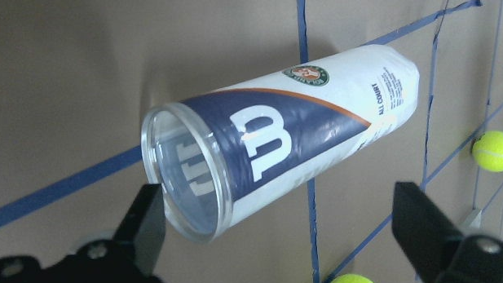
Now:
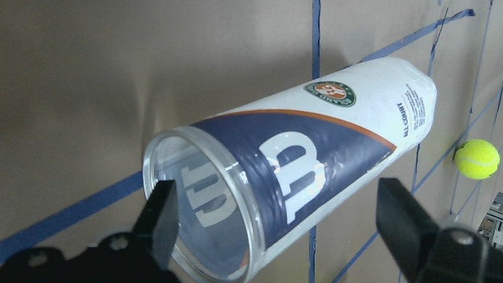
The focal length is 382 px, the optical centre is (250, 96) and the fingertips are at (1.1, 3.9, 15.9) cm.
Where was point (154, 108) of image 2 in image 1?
[149, 90]
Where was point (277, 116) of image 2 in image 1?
[250, 93]
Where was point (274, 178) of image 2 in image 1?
[241, 142]
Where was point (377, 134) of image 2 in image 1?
[348, 110]
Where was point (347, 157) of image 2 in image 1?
[315, 129]
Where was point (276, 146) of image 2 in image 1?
[245, 116]
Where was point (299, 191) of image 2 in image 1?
[265, 154]
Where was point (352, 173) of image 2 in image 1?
[321, 143]
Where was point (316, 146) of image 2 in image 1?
[284, 117]
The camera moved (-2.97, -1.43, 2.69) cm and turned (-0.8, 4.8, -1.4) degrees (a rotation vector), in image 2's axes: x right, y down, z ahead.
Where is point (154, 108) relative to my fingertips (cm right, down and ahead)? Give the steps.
In image 1: (149, 90)
Lens distortion: small
With the camera's turn undone = (149, 90) rotated by (0.8, -4.8, 1.4) degrees = (114, 82)
Shift in x = 114 - 154 = -40 px
Pixels from centre = 114 - 250 = -136 px
Depth = (focal length * move right - pixels from centre * move ahead) / shift = (382 * (-2.97) - (-136) * 2.69) / (-40) = (-1134.54 - (-365.84)) / (-40) = -768.7 / (-40) = 19.2 cm
Right of the camera = (x - centre x) * depth / focal length = (154 - 250) * 19.2 / 382 = -4.8 cm
Down from the camera = (y - centre y) * depth / focal length = (108 - 96) * 19.2 / 382 = 0.6 cm
Offset = (right, down, depth) - fingertips = (-4.8, 0.6, 19.2) - (1.1, 3.9, 15.9) = (-5.9, -3.3, 3.3) cm
Is that point where the fingertips would close? no
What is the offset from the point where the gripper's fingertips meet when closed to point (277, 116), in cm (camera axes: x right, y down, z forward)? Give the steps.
In image 1: (250, 93)
Lens distortion: small
With the camera's turn undone = (250, 93) rotated by (0.8, -4.8, 1.4) degrees = (218, 87)
Shift in x = 218 - 277 = -59 px
Pixels from centre = 218 - 250 = -32 px
Depth = (focal length * move right - pixels from centre * move ahead) / shift = (382 * (-2.97) - (-32) * 2.69) / (-59) = (-1134.54 - (-86.08)) / (-59) = -1048.46 / (-59) = 17.8 cm
Right of the camera = (x - centre x) * depth / focal length = (277 - 250) * 17.8 / 382 = 1.3 cm
Down from the camera = (y - centre y) * depth / focal length = (116 - 96) * 17.8 / 382 = 0.9 cm
Offset = (right, down, depth) - fingertips = (1.3, 0.9, 17.8) - (1.1, 3.9, 15.9) = (0.2, -3.0, 1.9) cm
Is that point where the fingertips would close? no
